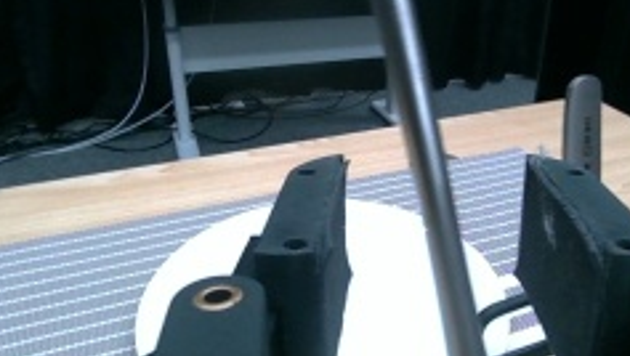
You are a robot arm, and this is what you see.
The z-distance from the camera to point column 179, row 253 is 36.4 cm.
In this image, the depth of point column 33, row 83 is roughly 190.5 cm.
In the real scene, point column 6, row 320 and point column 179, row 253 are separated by 9.9 cm, point to point.
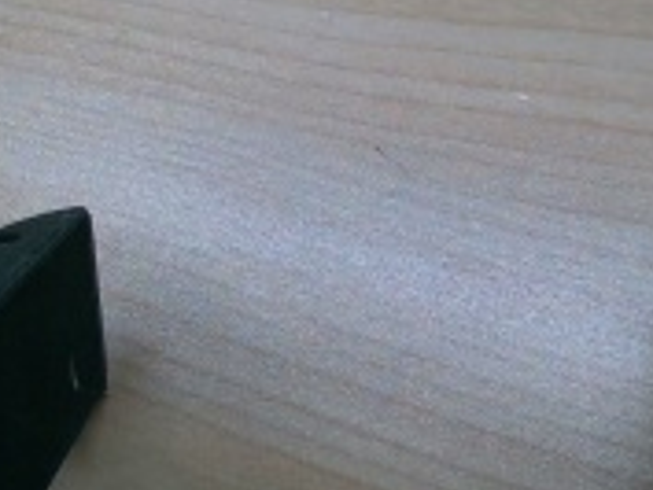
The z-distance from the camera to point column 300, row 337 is 10.6 cm.
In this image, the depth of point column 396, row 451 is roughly 10.0 cm.
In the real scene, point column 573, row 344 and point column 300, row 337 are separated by 3.6 cm, point to point.
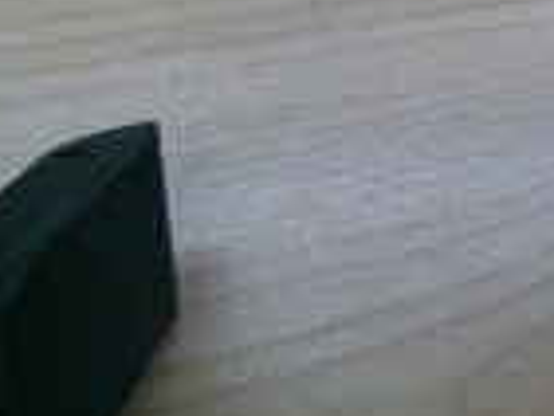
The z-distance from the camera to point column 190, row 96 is 12.0 cm.
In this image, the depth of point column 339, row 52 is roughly 12.1 cm.
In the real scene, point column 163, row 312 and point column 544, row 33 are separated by 6.6 cm, point to point.
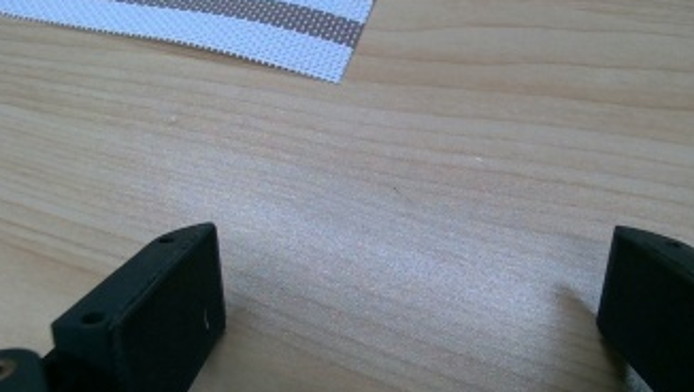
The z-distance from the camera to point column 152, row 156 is 12.6 cm.
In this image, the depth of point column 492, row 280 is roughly 10.4 cm.
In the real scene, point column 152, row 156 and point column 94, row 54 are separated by 4.7 cm, point to point.
